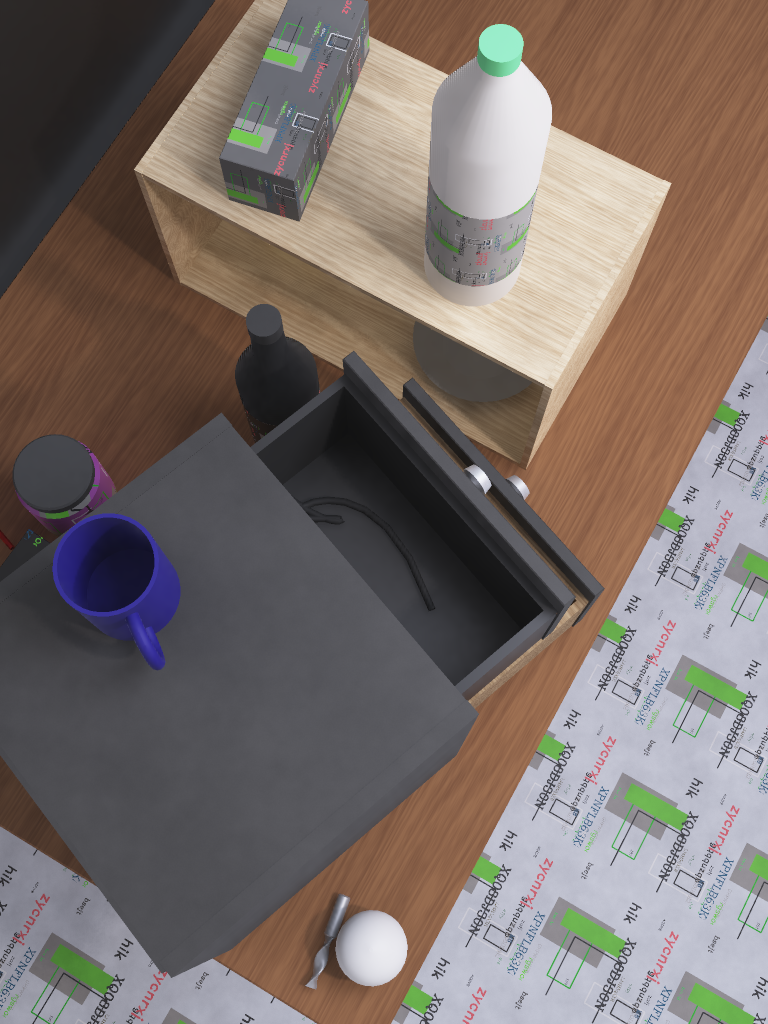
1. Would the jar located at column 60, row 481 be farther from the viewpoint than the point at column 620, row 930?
no
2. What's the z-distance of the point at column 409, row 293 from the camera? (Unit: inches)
about 44 inches
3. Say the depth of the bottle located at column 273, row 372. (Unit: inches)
about 43 inches
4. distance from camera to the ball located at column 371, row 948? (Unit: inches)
about 44 inches
